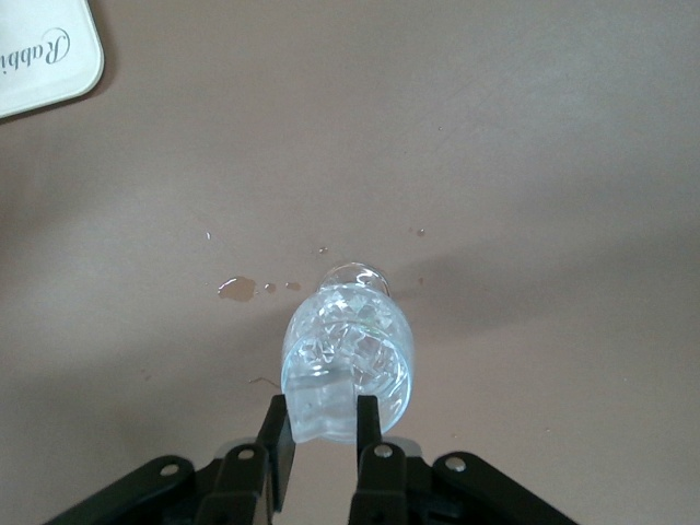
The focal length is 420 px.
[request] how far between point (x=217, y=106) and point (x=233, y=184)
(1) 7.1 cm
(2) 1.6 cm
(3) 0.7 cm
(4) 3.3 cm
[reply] (1) 7.1 cm
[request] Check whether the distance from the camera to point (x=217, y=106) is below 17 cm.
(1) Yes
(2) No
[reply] (2) No
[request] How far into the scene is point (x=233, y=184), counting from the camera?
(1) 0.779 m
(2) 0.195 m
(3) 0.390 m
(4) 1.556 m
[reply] (3) 0.390 m
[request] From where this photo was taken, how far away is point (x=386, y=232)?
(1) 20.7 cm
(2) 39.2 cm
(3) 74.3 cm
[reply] (2) 39.2 cm
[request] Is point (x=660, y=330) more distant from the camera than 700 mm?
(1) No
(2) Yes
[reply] (1) No
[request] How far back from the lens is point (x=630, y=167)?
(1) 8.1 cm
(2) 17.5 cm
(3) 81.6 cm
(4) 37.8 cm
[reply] (4) 37.8 cm
